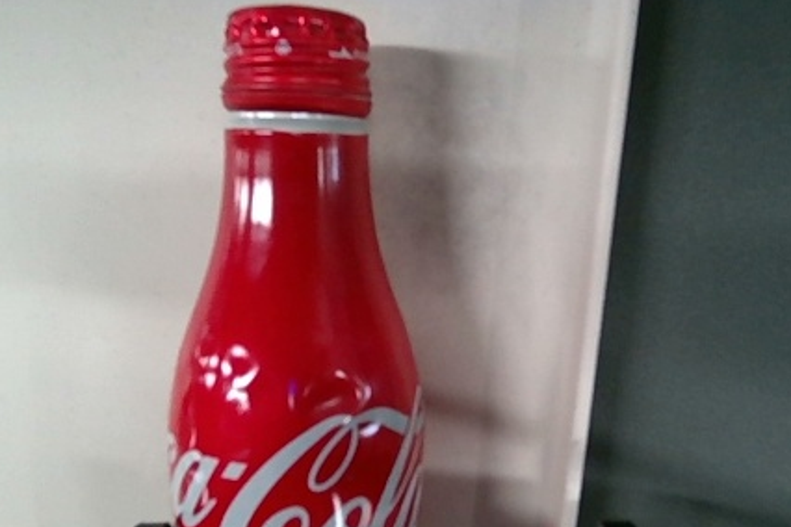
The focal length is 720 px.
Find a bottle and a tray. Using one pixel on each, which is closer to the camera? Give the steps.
Bottle: pixel (298, 414), depth ≈ 12.4 cm
Tray: pixel (26, 0), depth ≈ 19.0 cm
Depths: 12.4 < 19.0
Closer to the camera: bottle
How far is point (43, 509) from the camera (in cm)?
21.3
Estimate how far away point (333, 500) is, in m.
0.127
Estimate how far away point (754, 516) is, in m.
0.167
